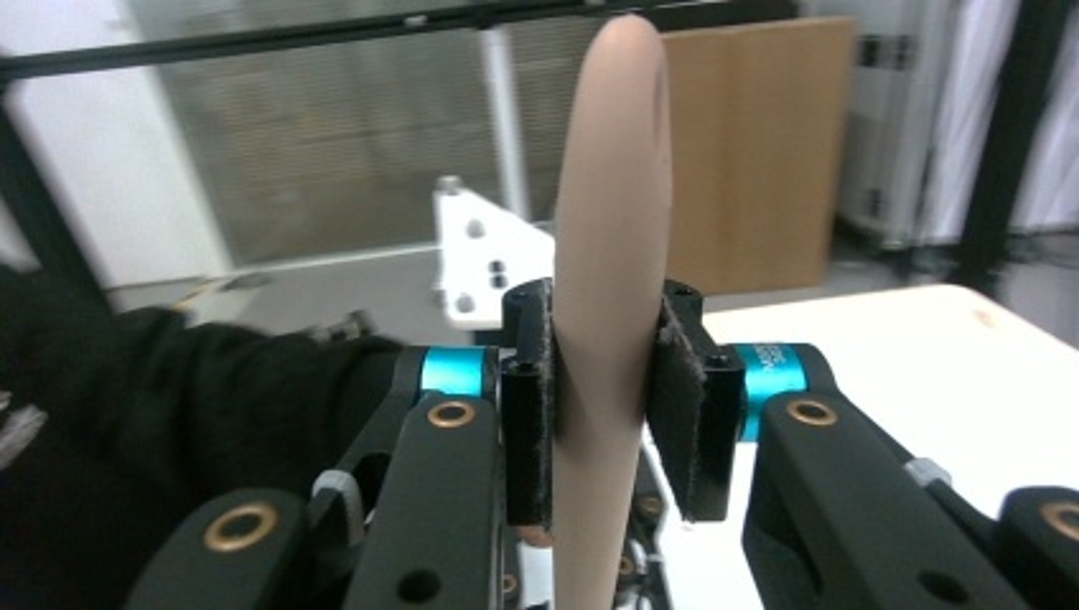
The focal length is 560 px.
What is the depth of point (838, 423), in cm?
6.7
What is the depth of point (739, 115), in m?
1.684
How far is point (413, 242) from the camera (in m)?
2.748
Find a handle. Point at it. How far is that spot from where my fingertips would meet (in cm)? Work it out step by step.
Where the fingertips would meet: at (582, 336), depth: about 11.2 cm
Handle: at (612, 255), depth: about 8.4 cm
Forward = object depth - fingertip depth = 8.4 - 11.2 = -2.8 cm
Right of the fingertips: about 0.2 cm
Down from the fingertips: about -1.4 cm
Total distance = sqrt(forward^2 + right^2 + down^2) = sqrt((-2.8)^2 + 0.2^2 + (-1.4)^2) = 3.1 cm
